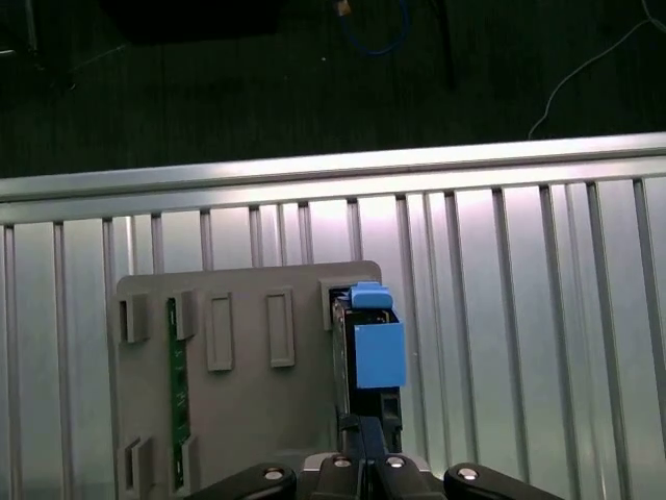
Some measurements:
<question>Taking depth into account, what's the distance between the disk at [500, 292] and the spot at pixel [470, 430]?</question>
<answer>not found</answer>
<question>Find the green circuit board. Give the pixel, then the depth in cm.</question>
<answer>[178, 386], 29.9 centimetres</answer>
